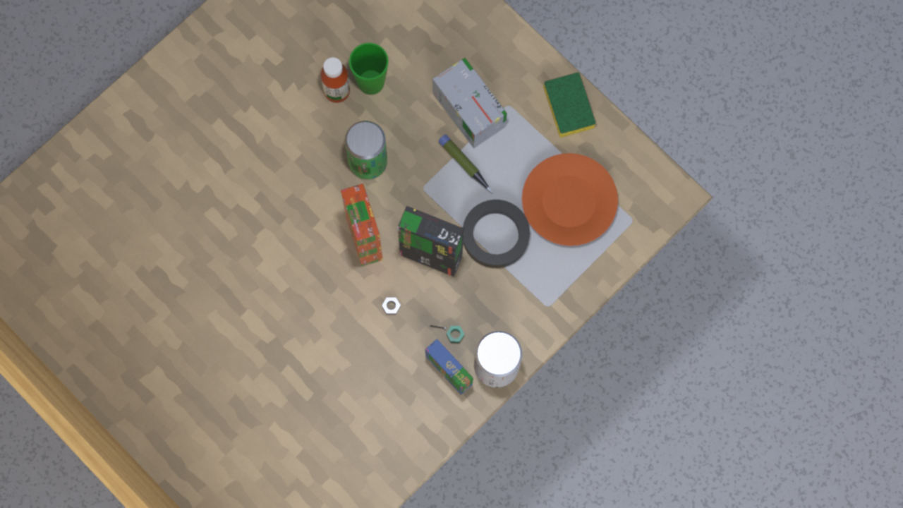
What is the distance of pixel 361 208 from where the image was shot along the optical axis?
2.540 meters

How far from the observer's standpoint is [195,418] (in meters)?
2.633

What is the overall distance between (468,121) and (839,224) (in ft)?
3.808

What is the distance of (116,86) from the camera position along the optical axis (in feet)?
9.081

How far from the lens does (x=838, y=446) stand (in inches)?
133.12

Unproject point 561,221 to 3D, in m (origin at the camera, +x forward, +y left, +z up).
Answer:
(2.712, -0.183, 0.055)

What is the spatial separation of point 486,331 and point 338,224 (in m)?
0.307

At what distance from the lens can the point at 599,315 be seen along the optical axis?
3443 mm

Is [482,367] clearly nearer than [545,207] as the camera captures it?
Yes

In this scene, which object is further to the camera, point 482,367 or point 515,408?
point 515,408

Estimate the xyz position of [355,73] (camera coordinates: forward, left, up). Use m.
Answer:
(2.671, 0.159, 0.298)

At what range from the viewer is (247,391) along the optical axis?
2.645 m

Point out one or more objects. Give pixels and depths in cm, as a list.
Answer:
- box [469, 102]: 268.6 cm

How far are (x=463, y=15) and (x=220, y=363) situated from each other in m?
0.729

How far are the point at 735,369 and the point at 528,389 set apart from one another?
440mm

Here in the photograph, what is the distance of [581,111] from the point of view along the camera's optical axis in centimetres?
273.8

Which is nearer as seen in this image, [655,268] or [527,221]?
[527,221]

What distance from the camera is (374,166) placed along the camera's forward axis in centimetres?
266.9
